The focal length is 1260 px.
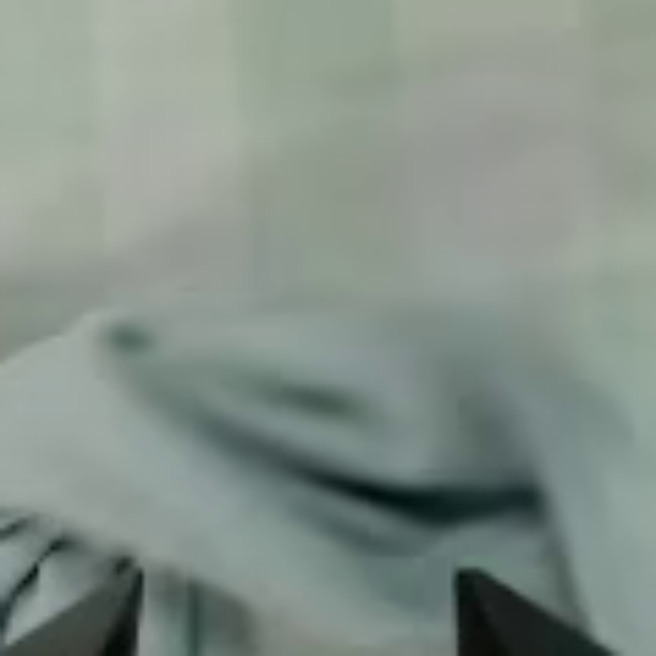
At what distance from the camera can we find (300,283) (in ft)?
0.933

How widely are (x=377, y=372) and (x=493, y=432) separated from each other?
0.094 ft

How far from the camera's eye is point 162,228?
302 mm

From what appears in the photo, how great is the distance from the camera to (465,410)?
267mm

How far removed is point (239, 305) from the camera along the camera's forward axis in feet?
0.952

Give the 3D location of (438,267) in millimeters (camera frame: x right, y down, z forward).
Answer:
(23, -13, 269)

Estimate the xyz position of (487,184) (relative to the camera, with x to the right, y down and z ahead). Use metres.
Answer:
(0.033, -0.030, 0.264)

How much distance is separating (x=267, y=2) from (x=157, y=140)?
0.139 ft

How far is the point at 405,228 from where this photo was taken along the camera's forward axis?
10.74 inches

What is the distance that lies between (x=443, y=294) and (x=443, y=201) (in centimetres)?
2.0

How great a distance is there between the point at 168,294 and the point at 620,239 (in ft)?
0.354

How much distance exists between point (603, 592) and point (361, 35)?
0.422ft

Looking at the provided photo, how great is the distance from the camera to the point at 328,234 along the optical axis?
281 millimetres

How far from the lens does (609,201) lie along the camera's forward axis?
25.2 centimetres

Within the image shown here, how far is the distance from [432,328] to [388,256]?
1.9cm

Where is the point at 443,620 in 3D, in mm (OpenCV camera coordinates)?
(25, 63, 273)

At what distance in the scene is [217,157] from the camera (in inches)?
11.63

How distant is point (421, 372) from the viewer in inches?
10.69
